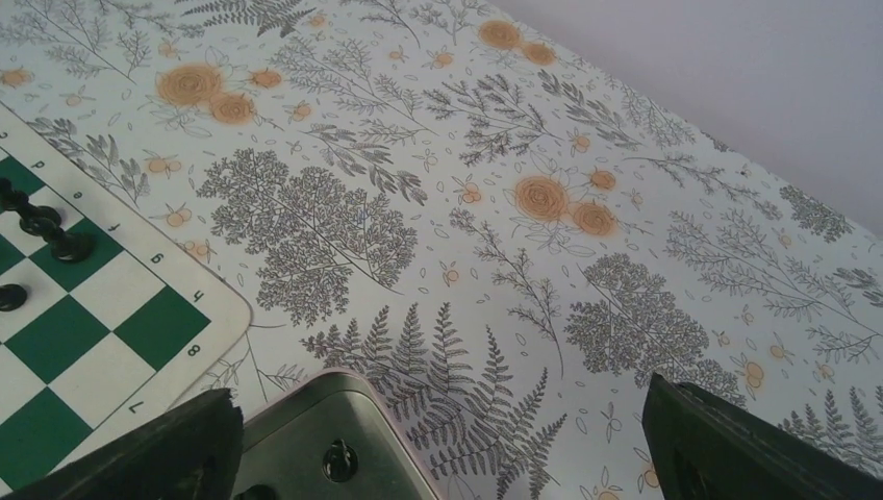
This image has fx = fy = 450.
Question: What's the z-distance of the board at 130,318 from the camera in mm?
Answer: Measured from the camera, the board is 253 mm away.

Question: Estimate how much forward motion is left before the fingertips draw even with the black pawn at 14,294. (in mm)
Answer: The gripper's remaining advance to be level with the black pawn at 14,294 is 135 mm.

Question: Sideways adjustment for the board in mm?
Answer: Seen from the wrist camera, the board is offset from the fingertips by 184 mm left.

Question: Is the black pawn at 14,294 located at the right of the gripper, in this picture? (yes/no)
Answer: No.

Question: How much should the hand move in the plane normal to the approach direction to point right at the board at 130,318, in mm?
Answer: In the gripper's own frame, pointing the fingers straight at the board at 130,318 calls for a shift of 184 mm left and 70 mm down.

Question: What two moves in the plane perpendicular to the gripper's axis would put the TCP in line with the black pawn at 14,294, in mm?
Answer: Aligning the claw with the black pawn at 14,294 in the end effector's frame takes 244 mm left and 54 mm down.

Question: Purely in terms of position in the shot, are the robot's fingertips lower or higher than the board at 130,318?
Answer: The robot's fingertips are lower in the shot.

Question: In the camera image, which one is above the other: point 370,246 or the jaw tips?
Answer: In the camera image, point 370,246 is above the jaw tips.

